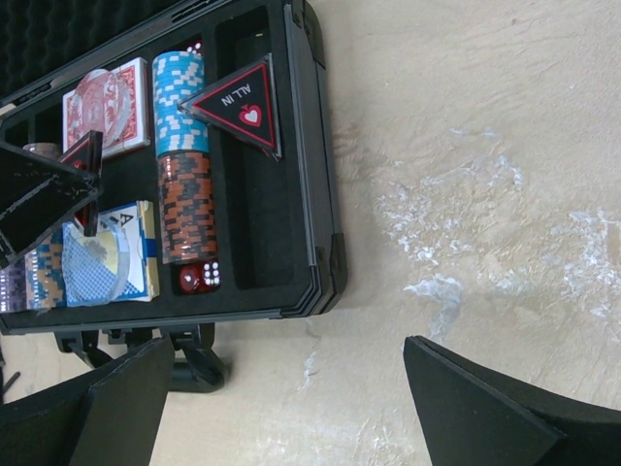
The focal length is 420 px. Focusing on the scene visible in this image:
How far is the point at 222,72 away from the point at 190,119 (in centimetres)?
4.1

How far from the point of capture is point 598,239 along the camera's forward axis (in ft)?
0.714

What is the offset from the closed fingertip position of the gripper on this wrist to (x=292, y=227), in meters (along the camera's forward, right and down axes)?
(0.096, -0.003, -0.041)

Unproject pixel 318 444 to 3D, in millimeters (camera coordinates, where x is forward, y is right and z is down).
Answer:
(278, 5, 141)

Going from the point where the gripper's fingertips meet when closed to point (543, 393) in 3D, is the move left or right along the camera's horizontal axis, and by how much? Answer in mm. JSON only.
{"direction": "right", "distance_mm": 57}

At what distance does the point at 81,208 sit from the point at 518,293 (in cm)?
27.3

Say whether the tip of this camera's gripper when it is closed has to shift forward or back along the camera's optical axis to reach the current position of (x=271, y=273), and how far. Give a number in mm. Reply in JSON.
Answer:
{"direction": "forward", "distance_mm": 123}

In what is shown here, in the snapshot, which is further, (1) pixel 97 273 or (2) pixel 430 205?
(1) pixel 97 273

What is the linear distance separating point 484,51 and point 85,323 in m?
0.329

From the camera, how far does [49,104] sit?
1.173 ft

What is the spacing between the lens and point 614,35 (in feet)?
0.725

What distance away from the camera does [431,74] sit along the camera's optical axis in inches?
10.32

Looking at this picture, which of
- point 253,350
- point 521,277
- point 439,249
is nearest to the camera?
point 521,277

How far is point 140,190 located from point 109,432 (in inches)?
9.07

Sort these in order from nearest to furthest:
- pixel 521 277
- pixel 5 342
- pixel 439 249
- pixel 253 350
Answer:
pixel 521 277 → pixel 439 249 → pixel 253 350 → pixel 5 342

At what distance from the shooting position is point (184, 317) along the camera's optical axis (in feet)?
0.880

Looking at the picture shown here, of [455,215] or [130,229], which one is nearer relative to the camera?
[455,215]

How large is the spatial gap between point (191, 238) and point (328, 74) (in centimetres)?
14.7

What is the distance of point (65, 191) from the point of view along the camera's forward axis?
0.247 m

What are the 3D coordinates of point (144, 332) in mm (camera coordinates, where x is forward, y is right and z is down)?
(309, -125, 75)

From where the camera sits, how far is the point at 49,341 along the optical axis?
0.418 m

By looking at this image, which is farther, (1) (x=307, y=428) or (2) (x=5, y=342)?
(2) (x=5, y=342)

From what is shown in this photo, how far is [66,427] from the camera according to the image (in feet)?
0.239

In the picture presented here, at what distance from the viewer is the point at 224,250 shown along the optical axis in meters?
0.258

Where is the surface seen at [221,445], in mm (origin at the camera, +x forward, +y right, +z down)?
(313, -67, 161)

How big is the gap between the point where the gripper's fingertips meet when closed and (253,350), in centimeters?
17.1

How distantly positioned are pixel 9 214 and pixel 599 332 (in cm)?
31.3
